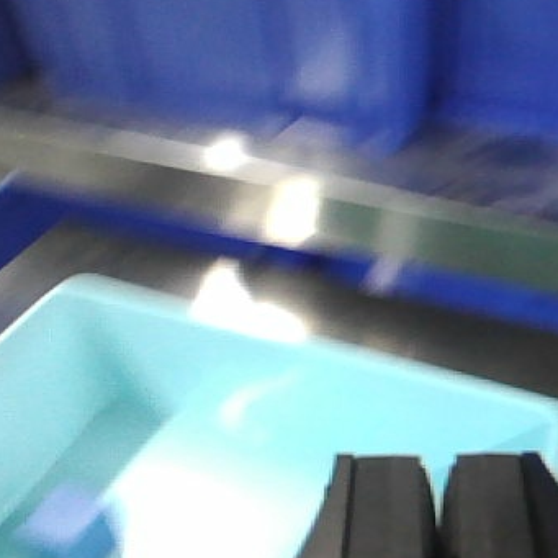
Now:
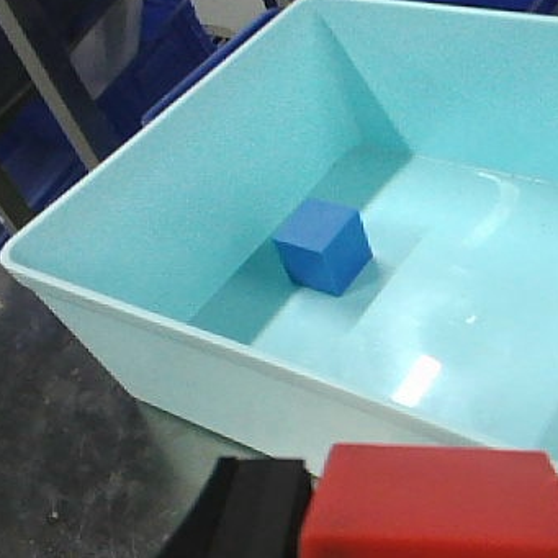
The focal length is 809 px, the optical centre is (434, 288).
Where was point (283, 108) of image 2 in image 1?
[36, 392]
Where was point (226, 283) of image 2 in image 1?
out of view
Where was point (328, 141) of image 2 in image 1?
[80, 409]
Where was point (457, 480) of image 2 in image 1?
out of view
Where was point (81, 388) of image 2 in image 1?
out of view
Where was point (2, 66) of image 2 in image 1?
out of view
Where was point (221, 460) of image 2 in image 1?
on the gripper
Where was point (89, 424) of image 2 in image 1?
out of view
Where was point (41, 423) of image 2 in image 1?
out of view
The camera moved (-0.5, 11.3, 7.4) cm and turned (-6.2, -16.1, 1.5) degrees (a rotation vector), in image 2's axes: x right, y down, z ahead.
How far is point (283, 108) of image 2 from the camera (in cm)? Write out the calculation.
In image 1: (36, 392)
Lens distortion: small
With the camera's turn undone = (36, 392) rotated by (6.2, 16.1, -1.5) degrees = (293, 305)
Disparity in y = 305 - 108 = 197 px
Pixels from centre = 305 - 288 = 17 px
Depth = (focal length * move down - pixels from centre * move ahead) / disparity = (809 * 11.3 - 17 * 7.4) / 197 = (9141.7 - 125.8) / 197 = 9015.9 / 197 = 45.8 cm
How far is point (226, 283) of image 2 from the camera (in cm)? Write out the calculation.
In image 1: out of view, so can't triangulate
Estimated depth ≈ 45.3 cm
